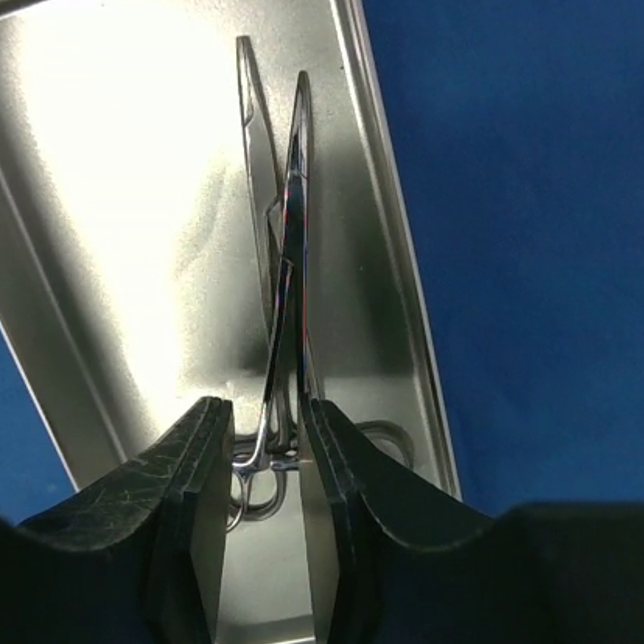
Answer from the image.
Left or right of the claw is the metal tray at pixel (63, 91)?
left
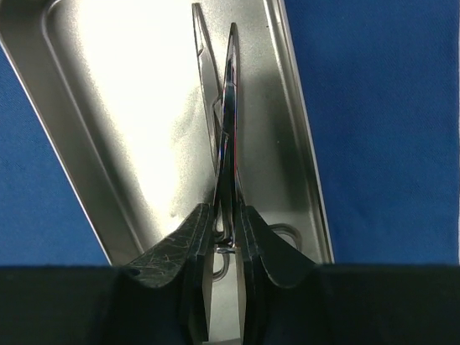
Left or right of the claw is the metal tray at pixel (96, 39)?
left
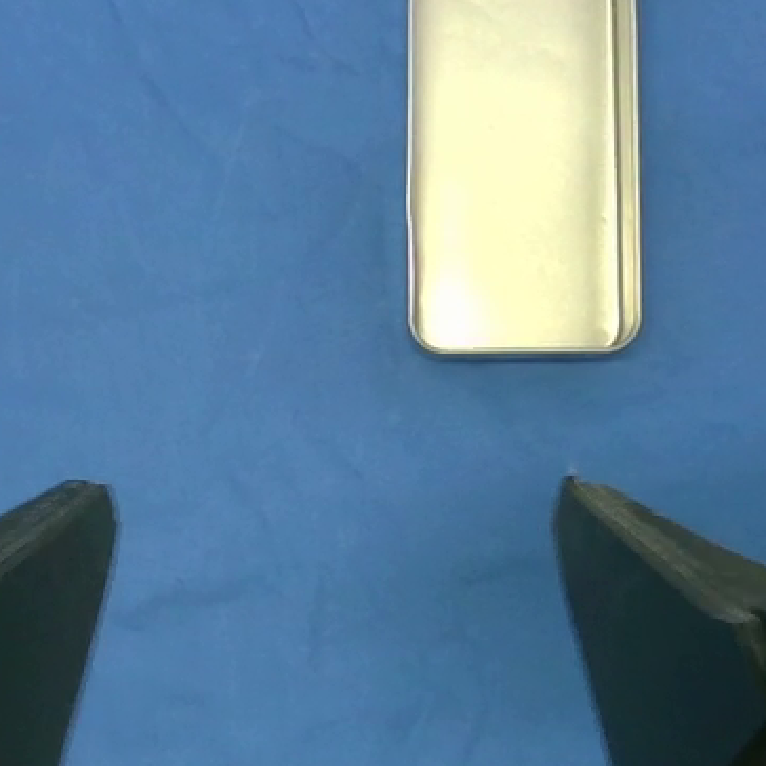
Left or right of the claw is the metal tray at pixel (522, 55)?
right
